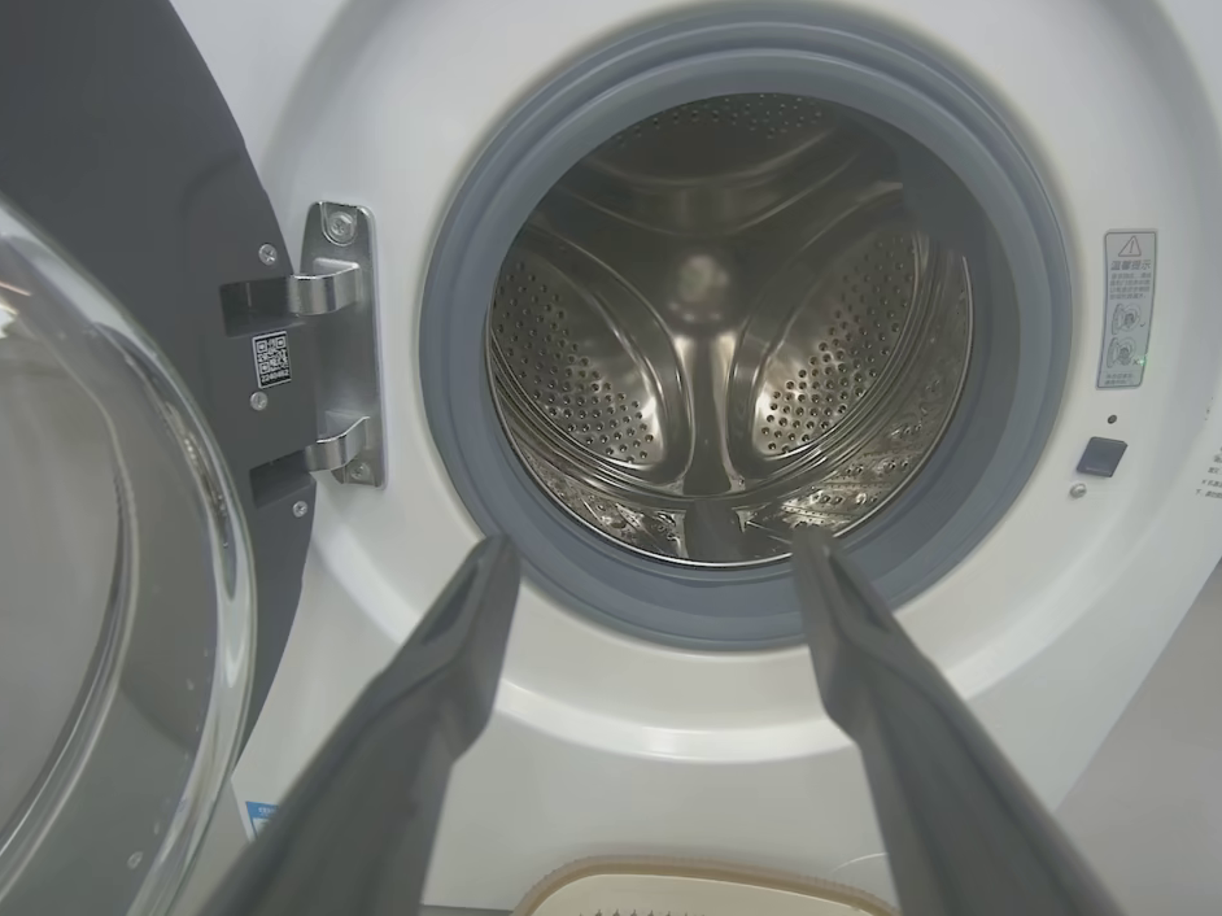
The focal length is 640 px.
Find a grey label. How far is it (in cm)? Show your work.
Pixel: (1131, 245)
Edge pixels: (1124, 386), (1131, 231)
Span in the image = sqrt((1131 - 1124)**2 + (386 - 231)**2) = 155 px
Actual span ~ 7.9 cm
Distance = focal length * actual span / span in the image = 640 * 7.9 / 155 = 32.6 cm
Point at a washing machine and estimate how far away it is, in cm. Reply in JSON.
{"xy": [676, 269], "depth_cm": 62.6}
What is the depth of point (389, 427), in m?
0.326
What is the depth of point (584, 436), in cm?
69.2
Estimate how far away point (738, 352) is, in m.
0.664
